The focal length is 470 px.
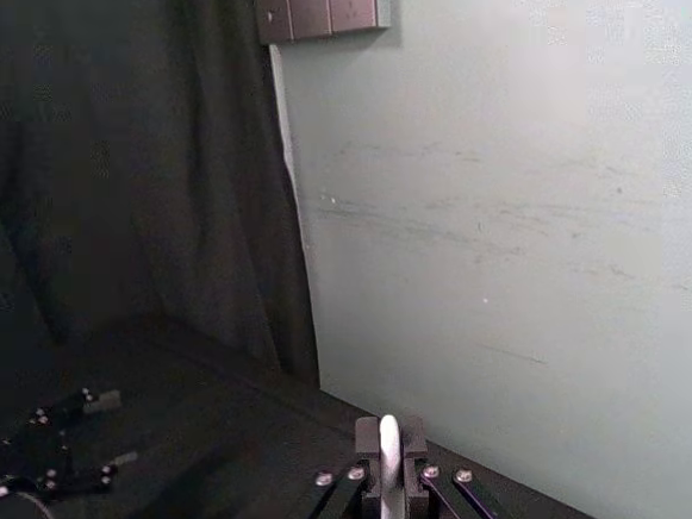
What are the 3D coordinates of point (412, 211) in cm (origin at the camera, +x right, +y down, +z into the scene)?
(11.8, -8.5, 82.7)

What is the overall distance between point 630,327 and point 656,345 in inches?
1.56

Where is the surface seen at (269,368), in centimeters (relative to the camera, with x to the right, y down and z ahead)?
(-11.6, 16.6, 72.0)

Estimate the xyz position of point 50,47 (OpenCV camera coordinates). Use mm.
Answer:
(-455, -328, 724)

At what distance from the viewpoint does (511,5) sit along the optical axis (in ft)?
2.02

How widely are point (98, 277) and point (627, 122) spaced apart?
892 millimetres

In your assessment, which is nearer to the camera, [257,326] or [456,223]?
[456,223]

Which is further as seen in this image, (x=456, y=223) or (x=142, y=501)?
(x=456, y=223)

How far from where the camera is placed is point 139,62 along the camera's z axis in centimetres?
79.7

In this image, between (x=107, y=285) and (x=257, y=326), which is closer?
(x=107, y=285)

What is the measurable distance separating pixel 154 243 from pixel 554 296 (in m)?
0.73

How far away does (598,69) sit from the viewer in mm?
577

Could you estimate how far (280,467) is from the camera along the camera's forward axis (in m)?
0.55

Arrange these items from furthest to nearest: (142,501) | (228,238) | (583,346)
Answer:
(228,238) > (583,346) > (142,501)

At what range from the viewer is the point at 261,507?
1.648 feet

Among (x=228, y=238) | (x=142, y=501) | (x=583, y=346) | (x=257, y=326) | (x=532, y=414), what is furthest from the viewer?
(x=257, y=326)

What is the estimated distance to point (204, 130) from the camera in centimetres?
88.6

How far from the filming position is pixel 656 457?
0.70 metres

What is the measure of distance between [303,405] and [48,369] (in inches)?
18.07

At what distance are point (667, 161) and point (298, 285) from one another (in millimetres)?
703

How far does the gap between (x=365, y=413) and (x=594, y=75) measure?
52.5cm

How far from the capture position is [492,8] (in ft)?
2.07

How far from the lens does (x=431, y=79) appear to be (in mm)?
719
